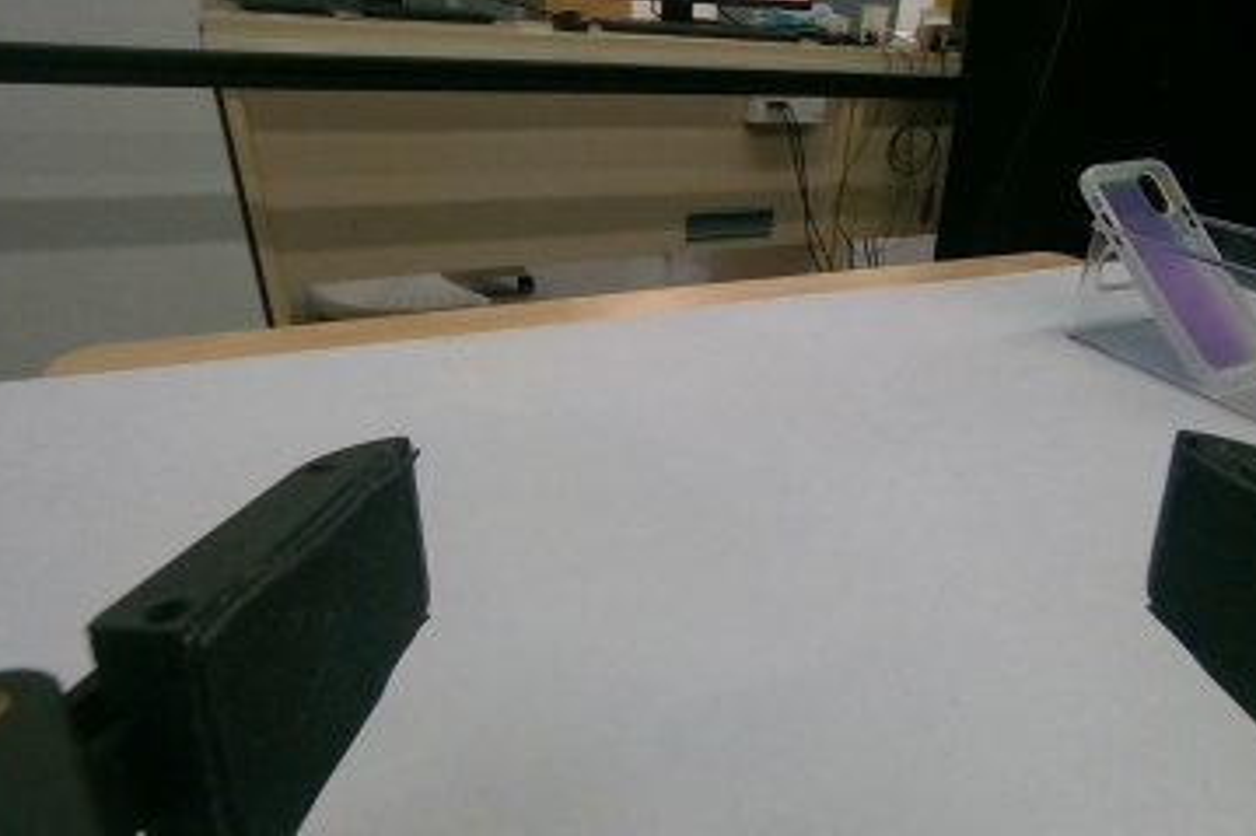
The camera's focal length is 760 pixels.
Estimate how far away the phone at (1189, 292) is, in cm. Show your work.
Actual size ≈ 15.3 cm
Edge pixels: (1115, 164), (1241, 382)
Size in the image = √((1241 − 1115)² + (382 − 164)²) = 252 px
Depth = focal length × actual size ÷ size in the image = 760 × 15.3 ÷ 252 = 46.1 cm
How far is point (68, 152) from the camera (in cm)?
107.5
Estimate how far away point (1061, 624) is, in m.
0.25
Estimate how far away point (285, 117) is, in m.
1.20
